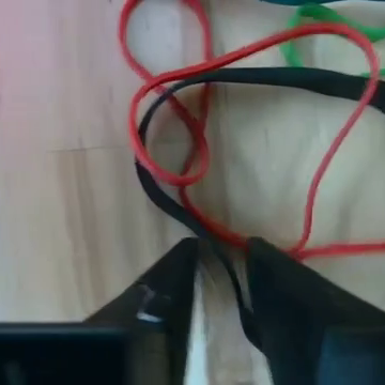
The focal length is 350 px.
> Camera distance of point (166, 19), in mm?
102mm from the camera.
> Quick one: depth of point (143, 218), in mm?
106mm from the camera.
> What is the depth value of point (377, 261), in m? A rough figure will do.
0.11m.
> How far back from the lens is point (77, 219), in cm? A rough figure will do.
10cm.
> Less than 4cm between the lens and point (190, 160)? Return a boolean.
false
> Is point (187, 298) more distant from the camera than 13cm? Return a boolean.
false
